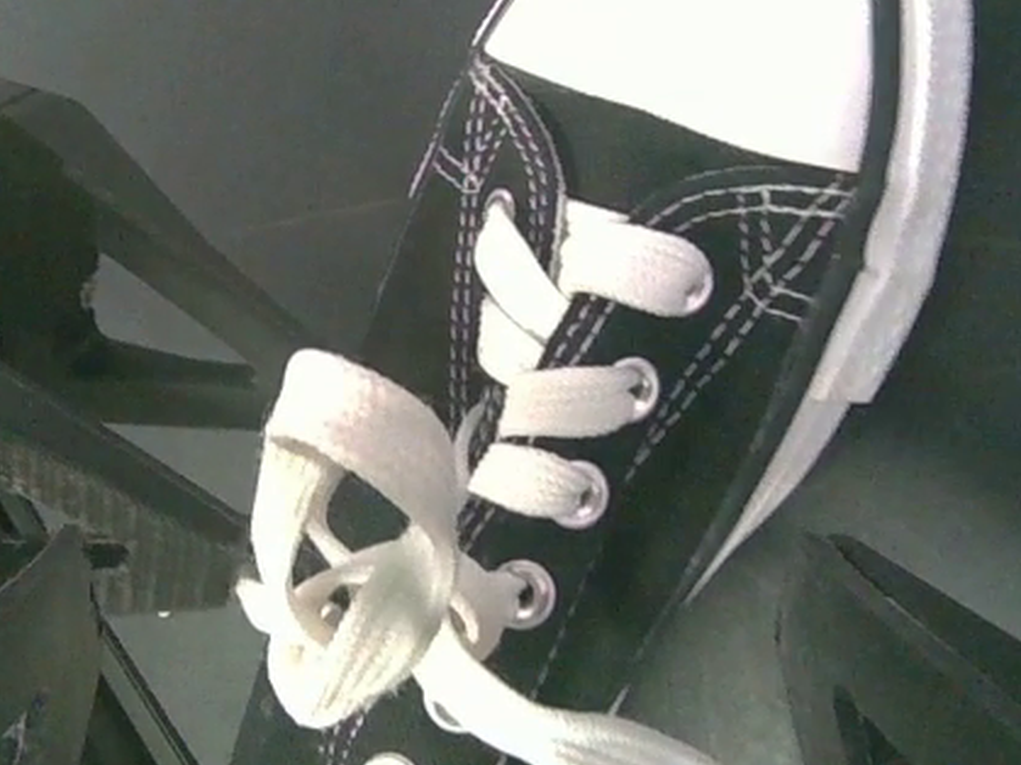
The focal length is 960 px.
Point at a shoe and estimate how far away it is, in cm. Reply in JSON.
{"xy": [661, 264], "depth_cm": 12.9}
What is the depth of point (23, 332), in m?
0.188
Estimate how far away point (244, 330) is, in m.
0.173
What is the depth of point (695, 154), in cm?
13.4
